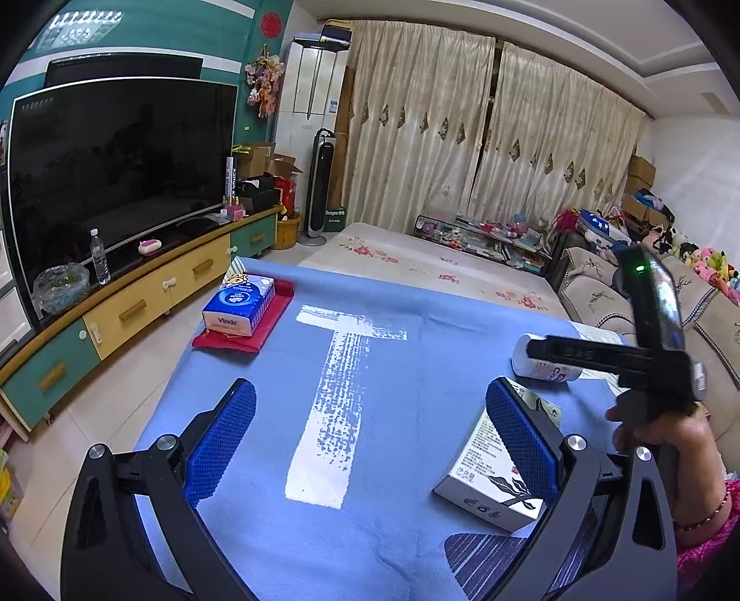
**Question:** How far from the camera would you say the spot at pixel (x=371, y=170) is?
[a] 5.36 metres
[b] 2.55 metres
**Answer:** [b] 2.55 metres

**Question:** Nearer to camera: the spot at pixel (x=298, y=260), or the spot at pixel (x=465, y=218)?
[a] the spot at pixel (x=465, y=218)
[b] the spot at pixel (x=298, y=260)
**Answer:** [b] the spot at pixel (x=298, y=260)

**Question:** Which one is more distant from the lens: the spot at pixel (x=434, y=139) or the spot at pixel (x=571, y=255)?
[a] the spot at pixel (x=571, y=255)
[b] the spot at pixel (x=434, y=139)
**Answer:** [b] the spot at pixel (x=434, y=139)

